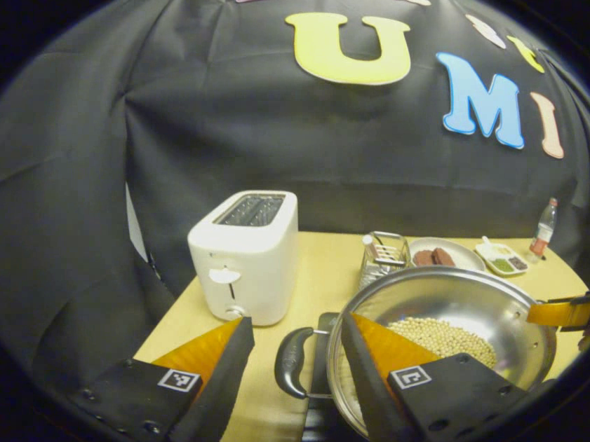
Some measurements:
Query: Please compare the surface at (276, 241) and the surface at (424, 369) and say which is nearer to the camera.
Result: the surface at (424, 369)
Query: Distance of the surface at (399, 361) from the lens? Answer in centimetres. A rough figure will do. Spell it out.
Result: eight centimetres
Query: Let me know the depth of the surface at (123, 264). Answer in centimetres. A rough figure will do. Spell it out.
Result: fifty-one centimetres
